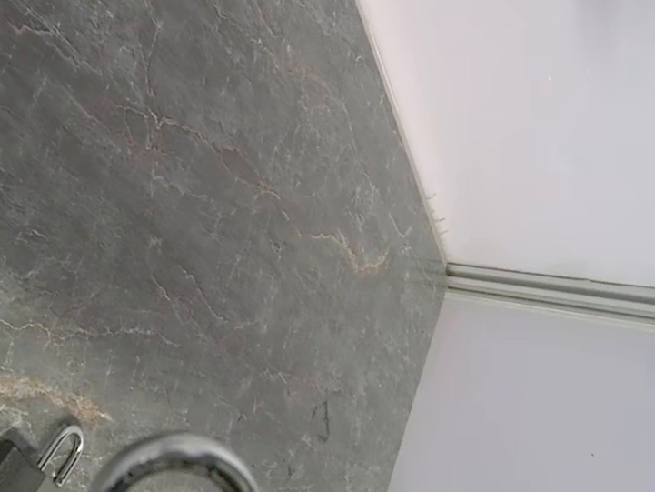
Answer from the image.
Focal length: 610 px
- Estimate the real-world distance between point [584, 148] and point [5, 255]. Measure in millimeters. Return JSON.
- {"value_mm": 612}
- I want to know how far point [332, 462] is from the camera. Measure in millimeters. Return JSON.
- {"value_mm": 635}
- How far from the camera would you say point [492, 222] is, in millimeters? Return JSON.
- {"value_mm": 861}
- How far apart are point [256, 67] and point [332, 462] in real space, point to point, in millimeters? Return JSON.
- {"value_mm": 377}
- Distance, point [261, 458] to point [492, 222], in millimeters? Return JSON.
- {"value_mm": 474}
